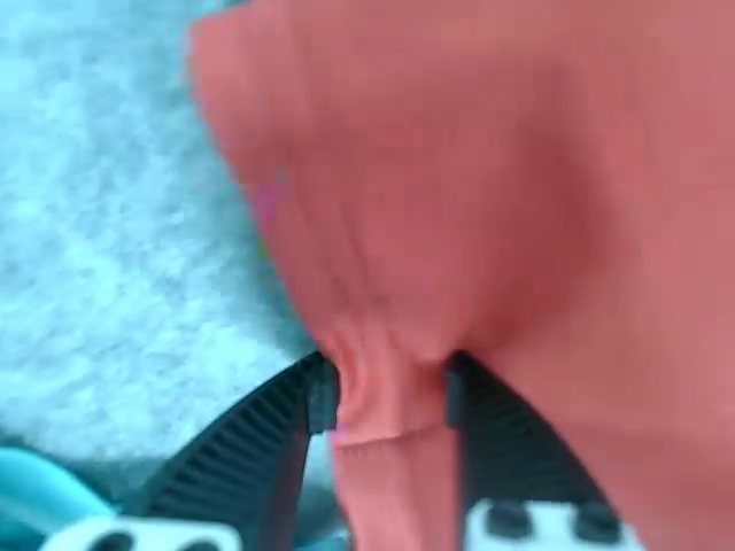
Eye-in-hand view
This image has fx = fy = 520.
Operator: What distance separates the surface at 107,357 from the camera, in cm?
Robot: 11.6 cm
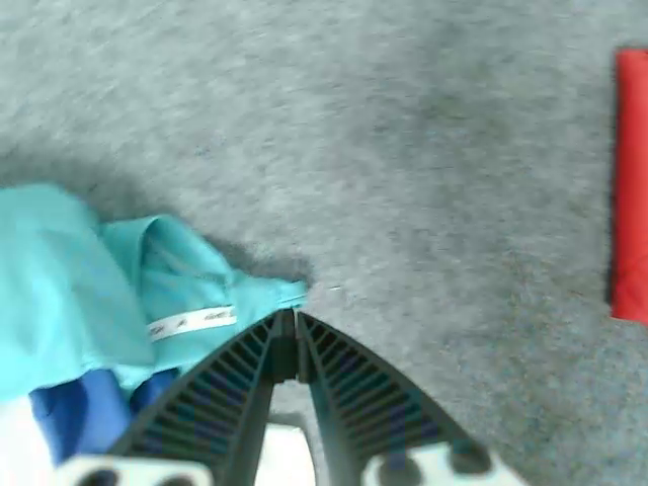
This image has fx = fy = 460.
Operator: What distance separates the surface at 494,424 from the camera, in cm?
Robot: 26.3 cm
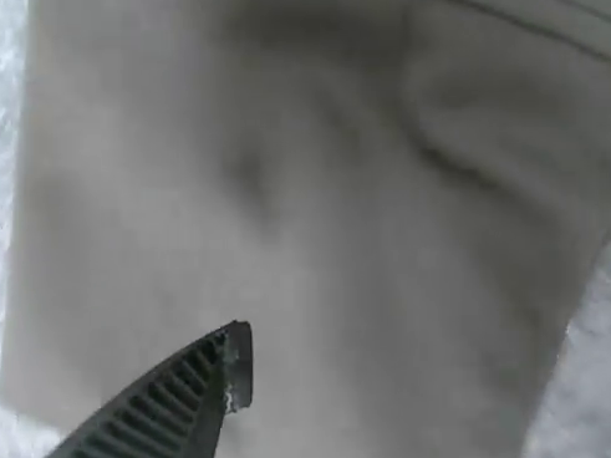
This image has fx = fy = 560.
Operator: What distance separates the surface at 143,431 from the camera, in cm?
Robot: 9.3 cm
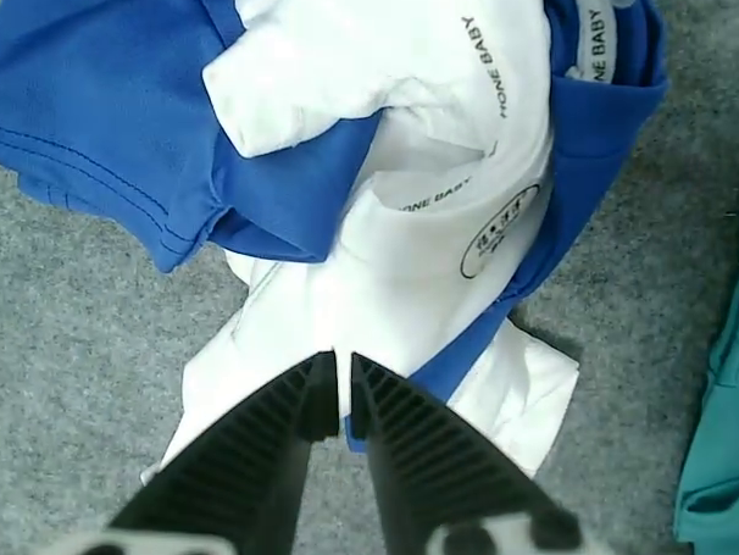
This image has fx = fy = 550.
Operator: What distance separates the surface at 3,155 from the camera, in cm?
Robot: 19.7 cm
